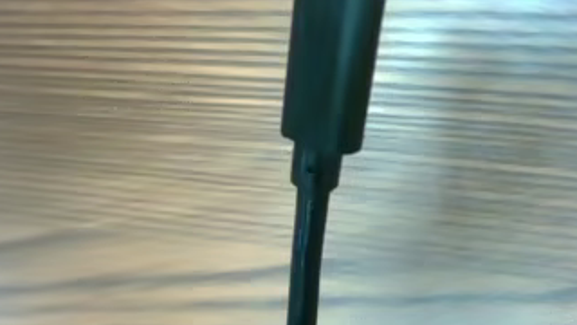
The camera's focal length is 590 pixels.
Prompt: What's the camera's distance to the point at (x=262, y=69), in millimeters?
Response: 195 millimeters.

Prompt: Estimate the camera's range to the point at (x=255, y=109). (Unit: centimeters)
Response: 19.8 centimeters.

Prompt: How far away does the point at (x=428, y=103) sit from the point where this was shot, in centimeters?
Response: 17.8 centimeters.

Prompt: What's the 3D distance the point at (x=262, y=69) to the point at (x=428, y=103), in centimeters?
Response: 5.5 centimeters.

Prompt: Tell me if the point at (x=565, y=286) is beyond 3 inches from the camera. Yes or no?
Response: Yes.

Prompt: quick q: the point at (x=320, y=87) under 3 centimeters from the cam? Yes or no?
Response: No.

